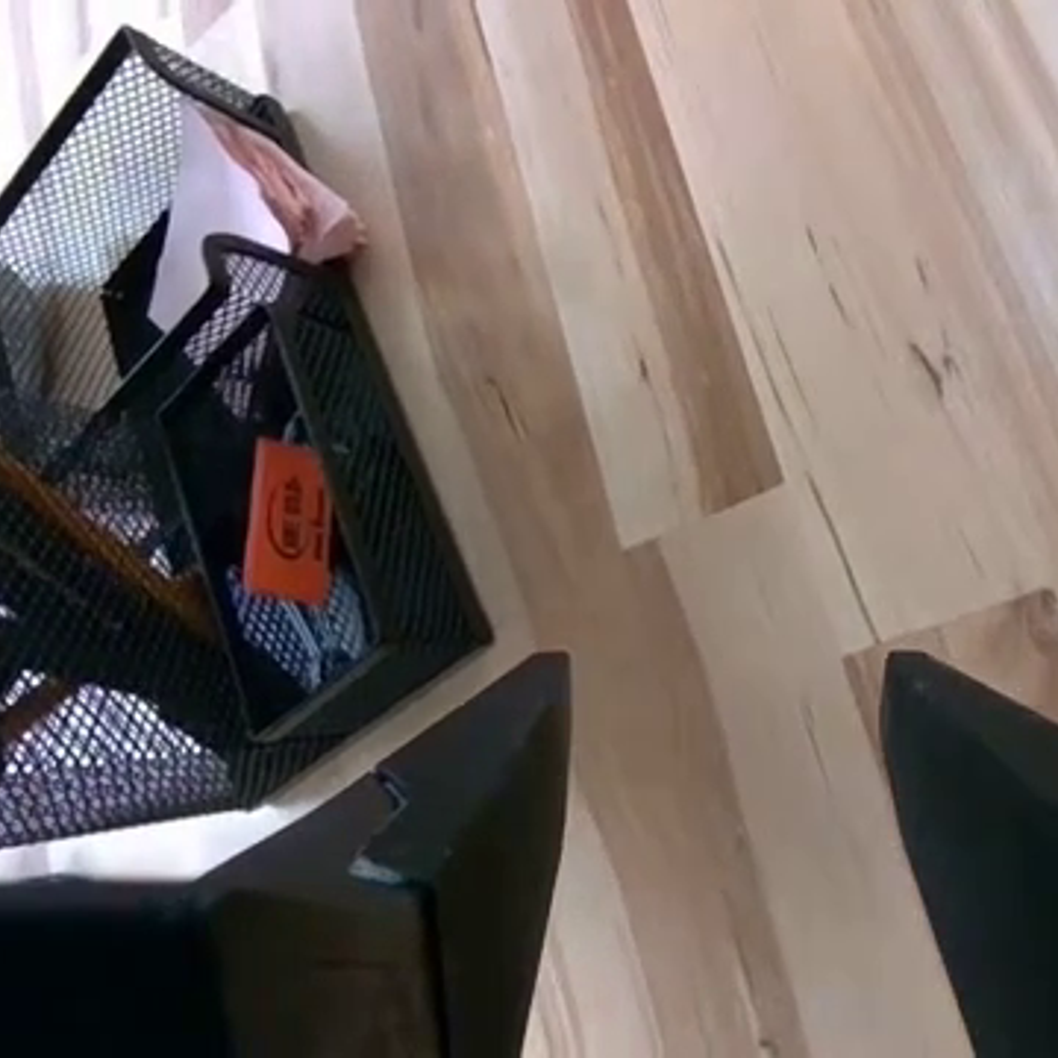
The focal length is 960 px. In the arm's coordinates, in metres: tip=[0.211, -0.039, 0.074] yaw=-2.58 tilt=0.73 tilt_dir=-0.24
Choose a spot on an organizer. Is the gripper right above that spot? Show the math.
Organizer: pixel (133, 409)
Spot straight below the gripper: (960, 694)
Error right in the image ≈ -0.211 m
Error up in the image ≈ 0.078 m
Image right, in the arm's axes = (cos(yaw), sin(yaw)) = (cos(-2.58), sin(-2.58)) = (-0.846, -0.533)
Image up, in the arm's axes = (-sin(yaw), cos(yaw)) = (0.533, -0.846)
Move = error right × image right + error up × image up = -0.211 × (-0.846, -0.533) + 0.078 × (0.533, -0.846) = (0.220, 0.046) m
Goal = tip + move = (0.211, -0.039) + (0.220, 0.046) = (0.431, 0.007) m
Length of the move = √(0.220² + 0.046²) = 0.225 m
Lined up (within 0.02 m)? 0.225 ≥ 0.02, so no
